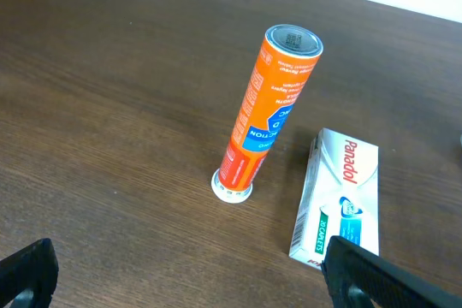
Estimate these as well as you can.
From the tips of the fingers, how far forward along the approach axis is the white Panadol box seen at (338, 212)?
9.4 centimetres
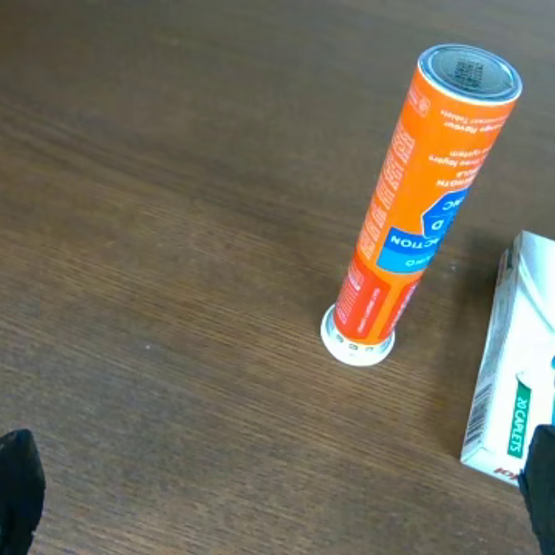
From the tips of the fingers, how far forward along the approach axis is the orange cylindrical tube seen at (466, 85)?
6.8 centimetres
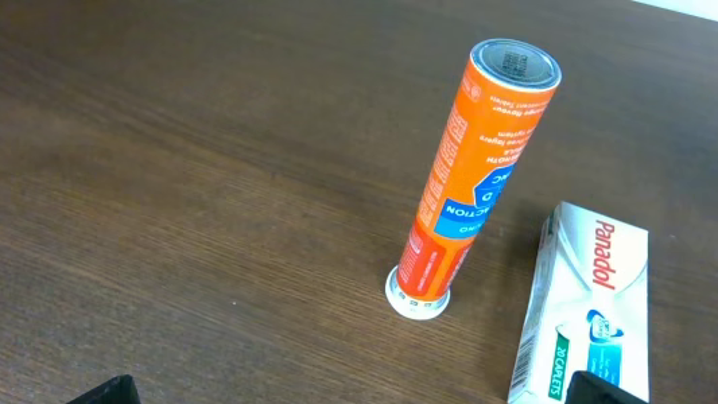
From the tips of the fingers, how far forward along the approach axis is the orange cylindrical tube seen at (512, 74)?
6.9 centimetres
